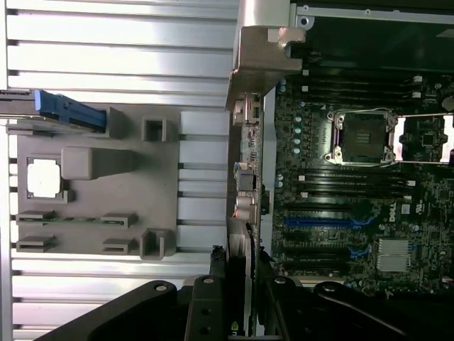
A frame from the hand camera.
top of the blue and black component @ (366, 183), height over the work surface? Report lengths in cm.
Around 2.1cm
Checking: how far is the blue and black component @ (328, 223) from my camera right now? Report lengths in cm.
Around 37.9cm
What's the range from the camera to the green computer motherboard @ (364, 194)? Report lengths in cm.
Around 37.8cm
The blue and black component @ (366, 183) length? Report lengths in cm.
Around 15.2cm
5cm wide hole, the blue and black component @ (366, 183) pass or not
Yes
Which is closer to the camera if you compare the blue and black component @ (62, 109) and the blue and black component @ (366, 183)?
The blue and black component @ (62, 109)
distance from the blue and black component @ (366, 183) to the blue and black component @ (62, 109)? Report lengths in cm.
Around 36.8cm
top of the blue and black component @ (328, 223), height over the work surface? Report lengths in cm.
Around 3.2cm
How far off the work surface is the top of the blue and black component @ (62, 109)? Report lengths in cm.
Around 16.6cm
